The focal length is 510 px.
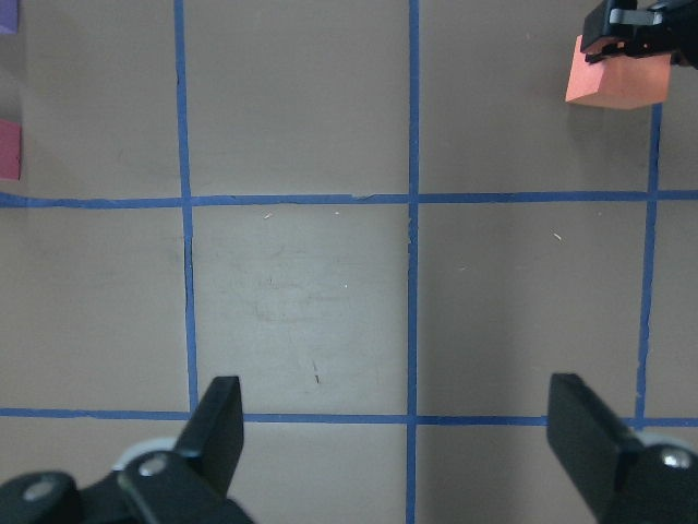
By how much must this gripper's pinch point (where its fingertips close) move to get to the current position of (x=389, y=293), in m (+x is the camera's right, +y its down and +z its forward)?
(0.022, -0.004, 0.375)

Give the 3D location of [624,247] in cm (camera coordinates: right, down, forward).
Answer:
(26.9, -1.3, 51.6)

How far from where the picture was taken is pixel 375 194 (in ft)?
1.723

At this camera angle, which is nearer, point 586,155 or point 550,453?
point 586,155

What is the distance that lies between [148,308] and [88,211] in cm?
12.1

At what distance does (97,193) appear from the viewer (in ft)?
1.778

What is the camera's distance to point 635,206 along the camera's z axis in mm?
511

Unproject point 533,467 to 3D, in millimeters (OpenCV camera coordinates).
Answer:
(188, 221, 544)

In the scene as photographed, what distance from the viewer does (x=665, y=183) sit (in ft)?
1.664

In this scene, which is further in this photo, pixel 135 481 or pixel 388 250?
pixel 388 250

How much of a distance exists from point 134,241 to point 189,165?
4.00 inches

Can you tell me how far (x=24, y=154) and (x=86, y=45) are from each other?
134 mm

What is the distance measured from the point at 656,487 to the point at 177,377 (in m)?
0.538

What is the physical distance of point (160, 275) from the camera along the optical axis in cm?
54.7

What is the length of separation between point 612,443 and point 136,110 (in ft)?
1.790

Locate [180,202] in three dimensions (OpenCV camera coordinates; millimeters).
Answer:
(-187, -61, 538)

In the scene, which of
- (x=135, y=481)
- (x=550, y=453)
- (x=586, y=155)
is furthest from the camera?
(x=550, y=453)

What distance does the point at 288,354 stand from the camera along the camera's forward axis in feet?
1.797

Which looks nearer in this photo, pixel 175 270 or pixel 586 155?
pixel 586 155

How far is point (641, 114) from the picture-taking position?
0.501m

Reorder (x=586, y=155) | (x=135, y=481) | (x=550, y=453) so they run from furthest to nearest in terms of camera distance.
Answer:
(x=550, y=453), (x=586, y=155), (x=135, y=481)

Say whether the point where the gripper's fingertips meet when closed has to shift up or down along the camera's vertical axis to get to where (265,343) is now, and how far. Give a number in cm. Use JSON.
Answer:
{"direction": "down", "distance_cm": 5.0}

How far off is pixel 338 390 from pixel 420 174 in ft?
0.801

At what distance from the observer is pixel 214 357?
553 mm

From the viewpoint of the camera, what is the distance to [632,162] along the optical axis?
0.507 m

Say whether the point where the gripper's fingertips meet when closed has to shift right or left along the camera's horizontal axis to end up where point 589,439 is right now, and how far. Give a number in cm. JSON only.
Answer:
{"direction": "right", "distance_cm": 4.2}

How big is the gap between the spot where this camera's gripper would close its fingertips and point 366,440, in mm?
423
